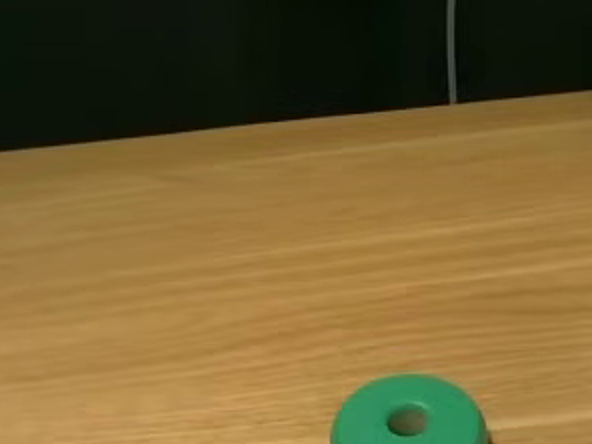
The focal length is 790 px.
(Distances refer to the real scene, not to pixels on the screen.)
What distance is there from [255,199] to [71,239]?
0.114 meters

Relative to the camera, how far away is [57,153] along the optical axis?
1.995ft

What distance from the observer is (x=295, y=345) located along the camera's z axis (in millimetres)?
363

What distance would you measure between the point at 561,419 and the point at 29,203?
37.6 cm

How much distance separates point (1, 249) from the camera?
0.479 m

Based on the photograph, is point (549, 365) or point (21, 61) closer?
point (549, 365)

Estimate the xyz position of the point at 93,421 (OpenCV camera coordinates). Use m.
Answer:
(-0.085, 0.084, 0.333)

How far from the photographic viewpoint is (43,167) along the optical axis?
58.7cm

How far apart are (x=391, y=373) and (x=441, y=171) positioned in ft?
0.668

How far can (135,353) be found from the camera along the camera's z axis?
37.3 centimetres

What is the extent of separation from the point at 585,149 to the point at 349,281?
8.29 inches

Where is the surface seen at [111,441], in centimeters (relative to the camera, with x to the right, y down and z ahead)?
(-7.5, 9.0, 32.2)

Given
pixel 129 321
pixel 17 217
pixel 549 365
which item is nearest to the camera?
pixel 549 365

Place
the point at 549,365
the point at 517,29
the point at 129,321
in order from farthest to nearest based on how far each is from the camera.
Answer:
the point at 517,29 → the point at 129,321 → the point at 549,365

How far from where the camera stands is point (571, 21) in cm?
67.8

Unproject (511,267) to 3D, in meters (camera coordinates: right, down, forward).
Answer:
(0.112, 0.023, 0.400)

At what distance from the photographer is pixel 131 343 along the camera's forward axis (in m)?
0.380

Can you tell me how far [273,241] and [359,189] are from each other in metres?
0.076

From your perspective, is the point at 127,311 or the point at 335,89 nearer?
the point at 127,311

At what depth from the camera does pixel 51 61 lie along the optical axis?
688 millimetres

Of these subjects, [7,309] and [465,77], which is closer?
[7,309]

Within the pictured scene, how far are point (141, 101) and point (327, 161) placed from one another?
239 mm

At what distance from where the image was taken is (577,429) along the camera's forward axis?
0.294 m
